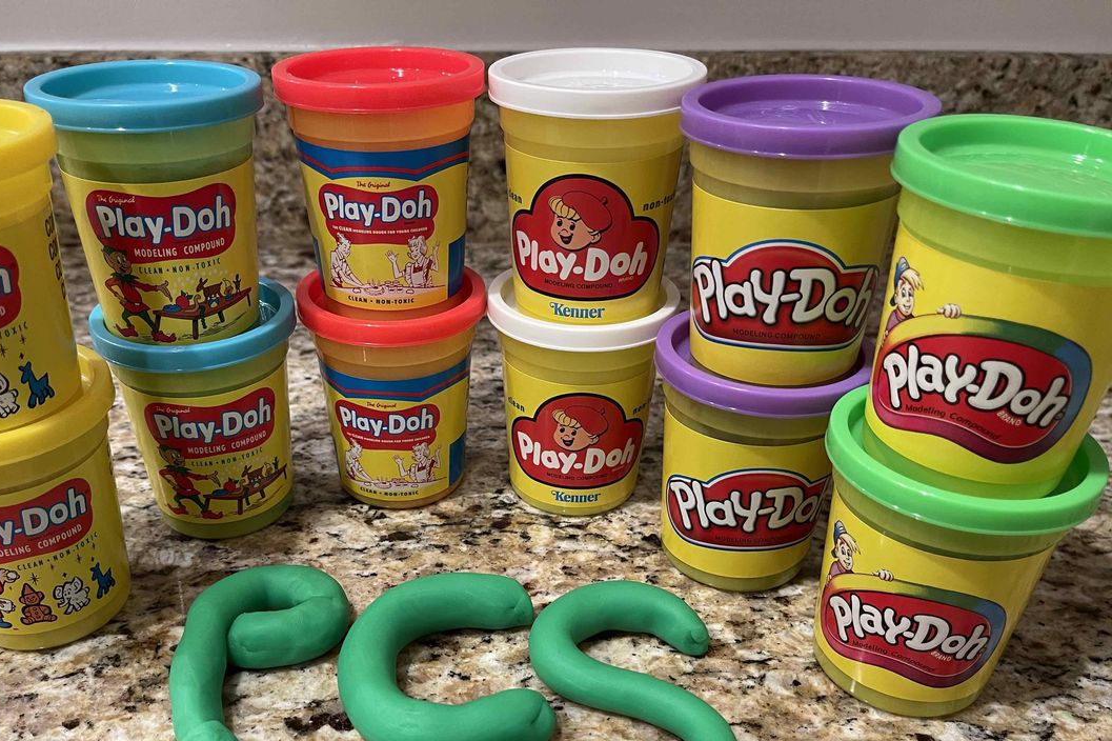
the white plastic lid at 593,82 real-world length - 6 cm.
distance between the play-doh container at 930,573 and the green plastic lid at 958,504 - 2 cm.
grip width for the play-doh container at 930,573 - 7 cm.
